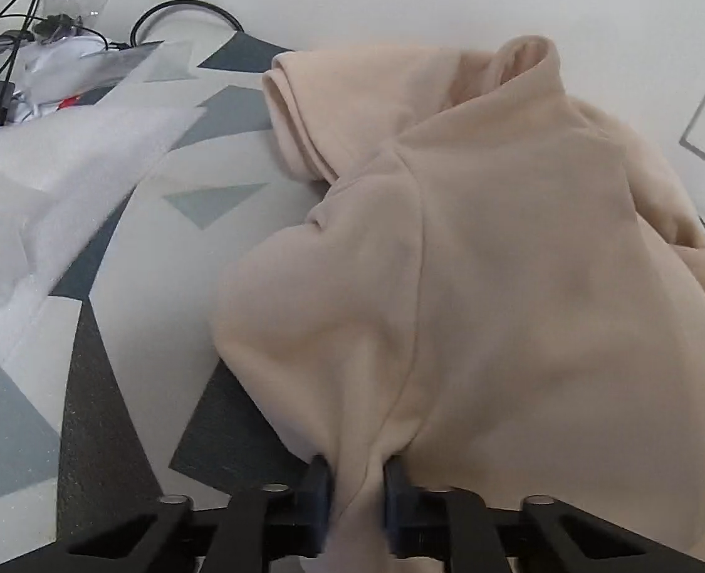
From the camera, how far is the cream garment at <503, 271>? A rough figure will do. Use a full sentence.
From where the picture was taken, the cream garment at <503, 271> is about 15 centimeters away.
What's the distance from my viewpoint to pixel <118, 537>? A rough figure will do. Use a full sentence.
In this image, the depth of pixel <118, 537> is roughly 7 centimeters.
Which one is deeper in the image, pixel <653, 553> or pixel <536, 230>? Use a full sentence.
Of pixel <536, 230> and pixel <653, 553>, the one sitting further away is pixel <536, 230>.
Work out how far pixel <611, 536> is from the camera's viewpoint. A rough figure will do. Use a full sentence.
Pixel <611, 536> is at a depth of 7 centimeters.
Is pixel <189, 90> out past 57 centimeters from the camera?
No
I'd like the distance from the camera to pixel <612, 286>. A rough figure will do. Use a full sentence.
Pixel <612, 286> lies at roughly 15 centimeters from the camera.
